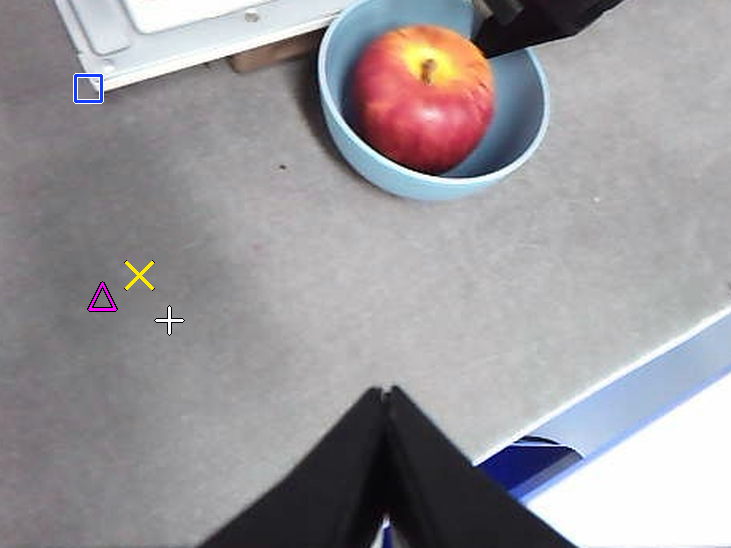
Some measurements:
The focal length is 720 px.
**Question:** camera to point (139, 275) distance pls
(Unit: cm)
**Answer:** The depth is 35.4 centimetres.

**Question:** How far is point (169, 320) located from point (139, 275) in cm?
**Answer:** Straight line: 2.7 centimetres.

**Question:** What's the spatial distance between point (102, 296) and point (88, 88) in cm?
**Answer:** About 11.4 centimetres.

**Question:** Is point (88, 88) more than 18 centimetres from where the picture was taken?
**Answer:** Yes

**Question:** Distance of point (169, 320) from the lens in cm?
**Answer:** It's about 35.0 centimetres away.

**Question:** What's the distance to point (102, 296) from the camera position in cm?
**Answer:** Estimated at 34.8 centimetres.

